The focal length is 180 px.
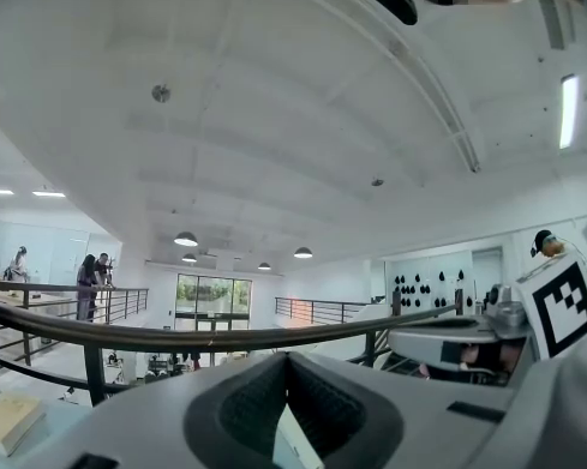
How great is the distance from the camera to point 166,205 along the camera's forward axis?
4435 millimetres

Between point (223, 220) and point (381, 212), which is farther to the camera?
point (223, 220)

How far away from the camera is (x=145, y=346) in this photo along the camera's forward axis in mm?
415

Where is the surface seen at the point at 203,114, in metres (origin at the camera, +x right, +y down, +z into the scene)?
(-1.334, -1.900, 2.405)

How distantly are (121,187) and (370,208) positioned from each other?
5830 millimetres

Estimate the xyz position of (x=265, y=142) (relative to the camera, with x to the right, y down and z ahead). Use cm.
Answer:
(-46.0, -162.6, 303.3)

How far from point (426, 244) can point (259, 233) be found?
15.816 feet

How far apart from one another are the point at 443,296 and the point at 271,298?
19.084ft

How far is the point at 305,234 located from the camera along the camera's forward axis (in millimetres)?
6466

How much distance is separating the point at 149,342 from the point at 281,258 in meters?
7.303

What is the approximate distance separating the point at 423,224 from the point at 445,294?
2.316 m

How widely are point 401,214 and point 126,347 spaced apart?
483.2 centimetres

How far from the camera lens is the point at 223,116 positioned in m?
2.503

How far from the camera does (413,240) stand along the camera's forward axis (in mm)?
3617

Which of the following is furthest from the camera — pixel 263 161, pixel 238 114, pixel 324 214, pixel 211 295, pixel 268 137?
pixel 211 295

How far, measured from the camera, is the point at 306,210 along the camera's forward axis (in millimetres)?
5081

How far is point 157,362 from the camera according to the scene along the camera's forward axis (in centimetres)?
432.5

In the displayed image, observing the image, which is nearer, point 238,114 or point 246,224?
point 238,114

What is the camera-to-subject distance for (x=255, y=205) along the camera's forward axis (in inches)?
187.95

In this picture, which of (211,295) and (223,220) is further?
(211,295)

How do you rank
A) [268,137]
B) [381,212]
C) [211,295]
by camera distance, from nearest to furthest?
[268,137] < [381,212] < [211,295]

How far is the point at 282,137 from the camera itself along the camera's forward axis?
2.949 m

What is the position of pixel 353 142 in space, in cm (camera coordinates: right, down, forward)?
(101.5, -158.1, 291.9)
